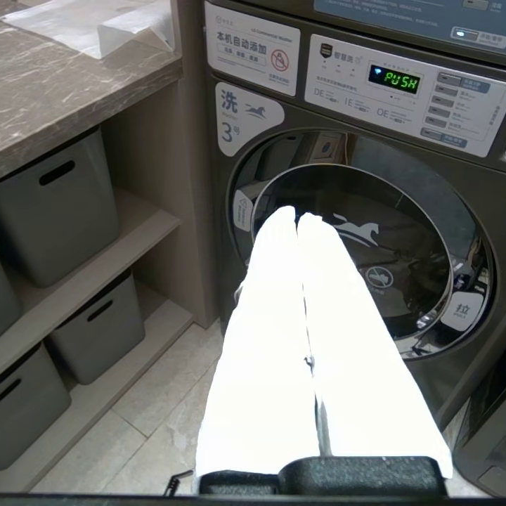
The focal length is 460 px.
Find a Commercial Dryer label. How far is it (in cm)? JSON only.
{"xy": [251, 44], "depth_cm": 71.8}
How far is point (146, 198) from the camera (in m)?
1.192
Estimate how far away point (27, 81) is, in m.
0.760
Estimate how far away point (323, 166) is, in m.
0.799
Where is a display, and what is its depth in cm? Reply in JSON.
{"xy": [389, 78], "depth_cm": 62.0}
